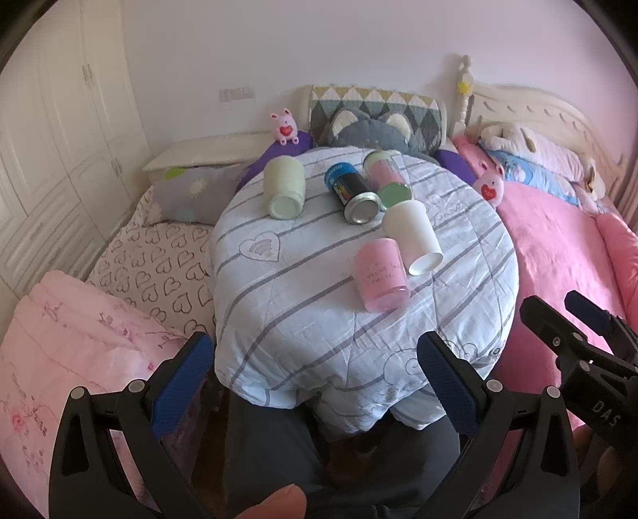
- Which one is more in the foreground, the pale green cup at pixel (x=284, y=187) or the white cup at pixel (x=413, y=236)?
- The white cup.
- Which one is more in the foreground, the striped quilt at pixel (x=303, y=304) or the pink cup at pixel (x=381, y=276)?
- The pink cup.
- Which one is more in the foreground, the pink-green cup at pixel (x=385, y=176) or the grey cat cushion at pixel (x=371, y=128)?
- The pink-green cup.
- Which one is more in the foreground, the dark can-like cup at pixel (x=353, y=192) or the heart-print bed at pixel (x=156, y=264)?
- The dark can-like cup.
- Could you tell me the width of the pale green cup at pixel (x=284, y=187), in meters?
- About 0.070 meters.
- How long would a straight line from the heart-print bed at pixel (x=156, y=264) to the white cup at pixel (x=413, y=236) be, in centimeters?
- About 105.2 centimeters.
